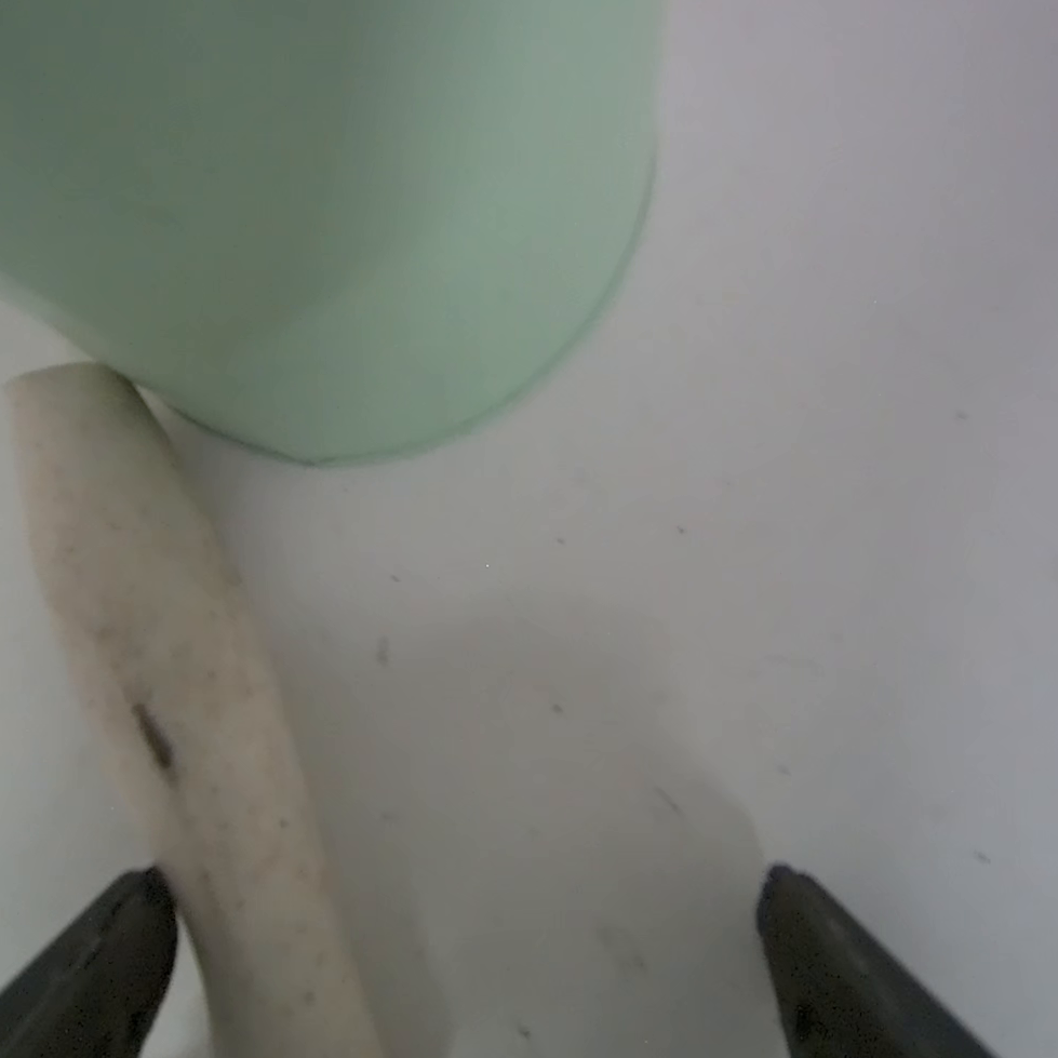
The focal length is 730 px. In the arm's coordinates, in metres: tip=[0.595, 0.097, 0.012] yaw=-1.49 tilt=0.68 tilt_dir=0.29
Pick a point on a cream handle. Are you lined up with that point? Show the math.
Cream handle: at (172, 665)
Spot straight below the gripper: (457, 896)
Offset right in the picture ≈ -0.039 m
Offset up in the picture ≈ 0.029 m
Picture right, in the arm's axes = (cos(yaw), sin(yaw)) = (cos(-1.49), sin(-1.49)) = (0.081, -0.997)
Picture up, in the arm's axes = (-sin(yaw), cos(yaw)) = (0.997, 0.081)
Move = offset right × picture right + offset up × picture up = -0.039 × (0.081, -0.997) + 0.029 × (0.997, 0.081) = (0.026, 0.041) m
Target = tip + move = (0.595, 0.097) + (0.026, 0.041) = (0.621, 0.138) m
Length of the move = √(0.026² + 0.041²) = 0.049 m
Lined up (within 0.02 m)? 0.049 ≥ 0.02, so no
